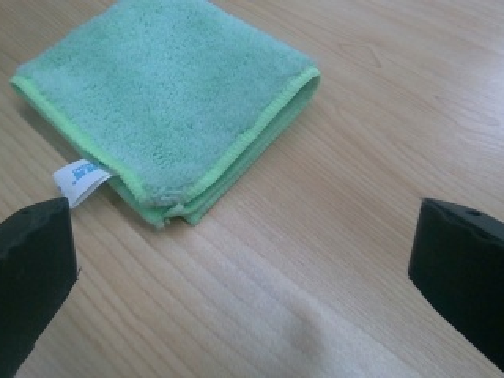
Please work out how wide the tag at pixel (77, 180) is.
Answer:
0.02 m.
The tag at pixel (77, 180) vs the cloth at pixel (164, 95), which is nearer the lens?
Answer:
The tag.
